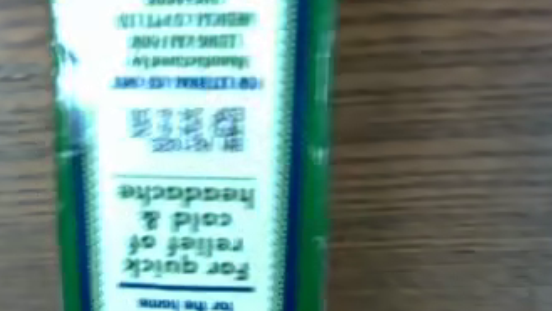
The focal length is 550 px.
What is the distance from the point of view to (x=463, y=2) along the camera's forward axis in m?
0.09

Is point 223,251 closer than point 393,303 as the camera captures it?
Yes

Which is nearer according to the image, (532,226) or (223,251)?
(223,251)

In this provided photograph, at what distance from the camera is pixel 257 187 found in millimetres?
66

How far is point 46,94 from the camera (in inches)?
3.37

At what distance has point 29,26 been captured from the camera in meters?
0.08

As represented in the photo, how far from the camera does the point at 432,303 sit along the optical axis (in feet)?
0.31

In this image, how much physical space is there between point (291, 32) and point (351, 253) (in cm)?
4.4

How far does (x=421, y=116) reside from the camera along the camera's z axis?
0.09 m

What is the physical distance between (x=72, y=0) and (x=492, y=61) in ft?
0.20

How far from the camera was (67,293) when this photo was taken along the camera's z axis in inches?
2.67

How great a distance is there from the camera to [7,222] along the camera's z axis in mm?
88

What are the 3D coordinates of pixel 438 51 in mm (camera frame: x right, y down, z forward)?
(24, -16, 88)

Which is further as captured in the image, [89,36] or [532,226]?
[532,226]

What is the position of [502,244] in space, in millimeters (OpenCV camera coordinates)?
(37, 15, 94)

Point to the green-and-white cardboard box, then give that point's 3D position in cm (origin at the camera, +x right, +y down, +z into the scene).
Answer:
(180, 148), at (-1.1, -0.1, 6.4)

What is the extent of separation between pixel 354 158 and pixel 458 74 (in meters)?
0.02
